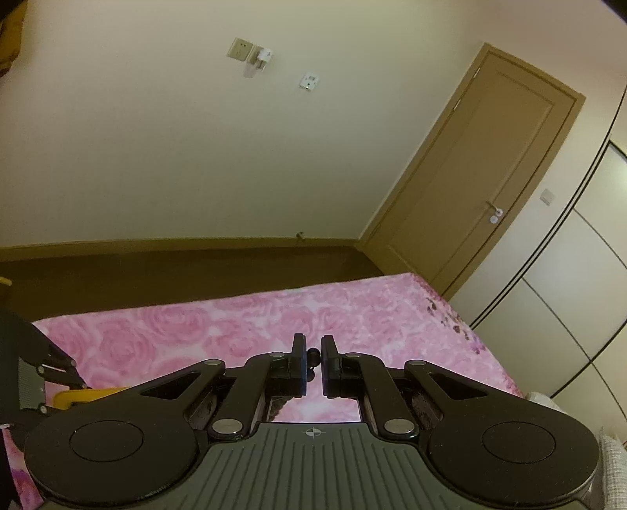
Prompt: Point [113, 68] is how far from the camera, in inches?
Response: That's 26.4 in.

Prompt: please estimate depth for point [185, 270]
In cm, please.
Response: About 143.6 cm from the camera.

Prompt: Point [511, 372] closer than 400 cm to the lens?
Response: yes

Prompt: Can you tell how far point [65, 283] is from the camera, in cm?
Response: Estimated at 95.8 cm.

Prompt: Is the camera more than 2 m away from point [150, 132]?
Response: no

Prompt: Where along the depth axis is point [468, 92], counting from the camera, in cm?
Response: About 172.1 cm.

